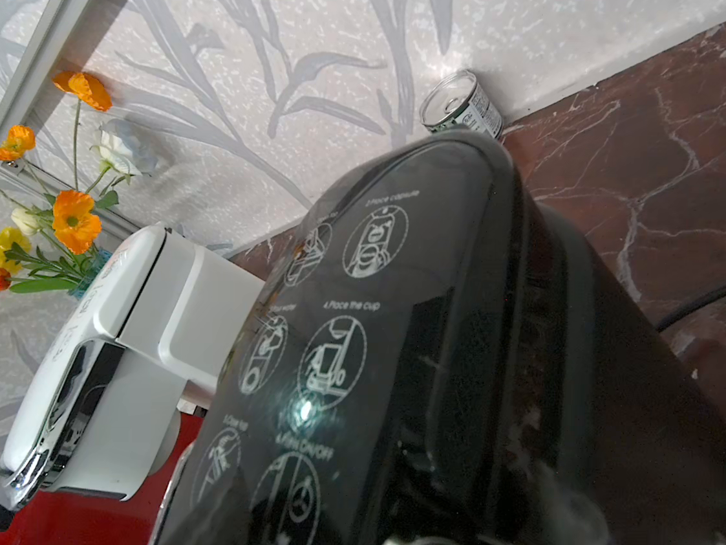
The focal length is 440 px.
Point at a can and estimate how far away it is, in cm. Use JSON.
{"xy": [457, 103], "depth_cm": 46.9}
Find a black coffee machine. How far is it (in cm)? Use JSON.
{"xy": [483, 265], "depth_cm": 10.7}
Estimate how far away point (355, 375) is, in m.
0.11
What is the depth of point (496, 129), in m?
0.48
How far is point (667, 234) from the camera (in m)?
0.32
